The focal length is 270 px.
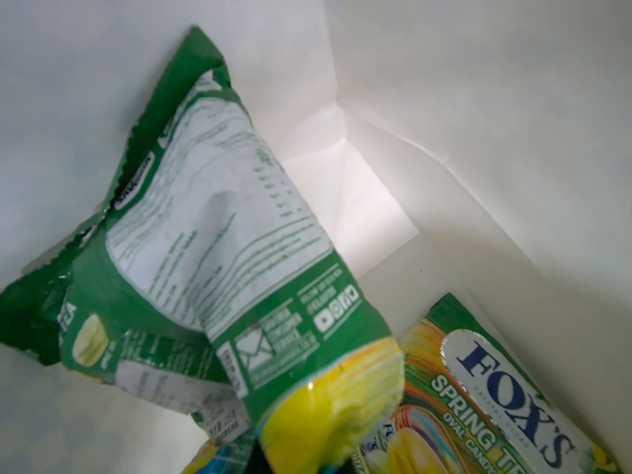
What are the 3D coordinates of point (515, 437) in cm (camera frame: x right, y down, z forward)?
(12.1, 11.5, 16.9)

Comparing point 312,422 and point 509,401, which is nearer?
point 312,422

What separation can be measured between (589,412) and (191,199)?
0.807 feet

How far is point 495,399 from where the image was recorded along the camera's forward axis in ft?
0.58

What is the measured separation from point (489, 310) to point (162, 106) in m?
0.22

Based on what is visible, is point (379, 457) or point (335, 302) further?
point (379, 457)

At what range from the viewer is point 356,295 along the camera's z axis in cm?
7.0

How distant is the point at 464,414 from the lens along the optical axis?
0.18 m

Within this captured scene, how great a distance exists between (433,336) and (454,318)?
19 mm

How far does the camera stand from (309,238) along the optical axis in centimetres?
6.7

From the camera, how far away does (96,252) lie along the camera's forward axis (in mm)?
71

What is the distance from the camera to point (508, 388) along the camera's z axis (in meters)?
0.18

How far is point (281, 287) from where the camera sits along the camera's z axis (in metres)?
0.06

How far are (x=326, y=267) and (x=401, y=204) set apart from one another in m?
0.14

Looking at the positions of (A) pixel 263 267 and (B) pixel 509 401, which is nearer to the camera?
(A) pixel 263 267

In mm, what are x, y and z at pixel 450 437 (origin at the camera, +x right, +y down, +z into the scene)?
(86, 121, 175)

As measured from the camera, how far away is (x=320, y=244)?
0.224 ft

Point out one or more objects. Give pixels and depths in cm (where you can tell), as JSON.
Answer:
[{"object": "green packet", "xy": [234, 229], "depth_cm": 6.4}, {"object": "bag", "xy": [497, 103]}]
